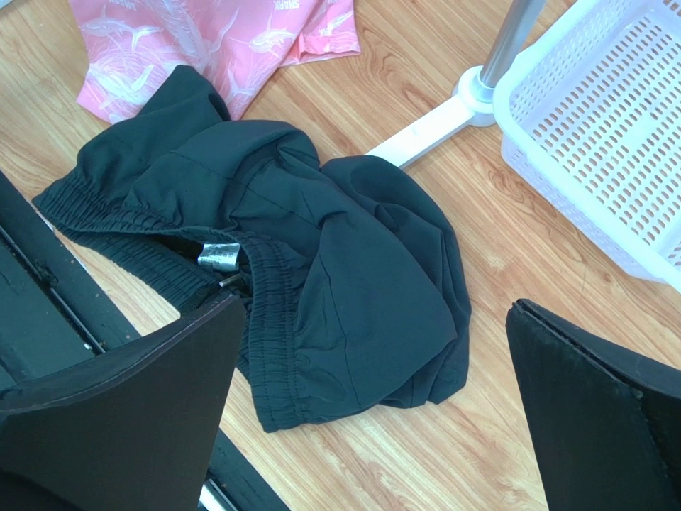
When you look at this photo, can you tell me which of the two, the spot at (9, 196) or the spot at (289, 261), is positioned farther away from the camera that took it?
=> The spot at (9, 196)
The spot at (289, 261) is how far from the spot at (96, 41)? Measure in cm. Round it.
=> 29 cm
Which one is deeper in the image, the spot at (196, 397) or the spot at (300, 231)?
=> The spot at (300, 231)
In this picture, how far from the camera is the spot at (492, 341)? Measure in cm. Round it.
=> 43 cm
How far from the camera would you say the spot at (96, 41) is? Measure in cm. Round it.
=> 45 cm
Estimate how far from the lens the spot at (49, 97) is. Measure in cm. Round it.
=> 48 cm
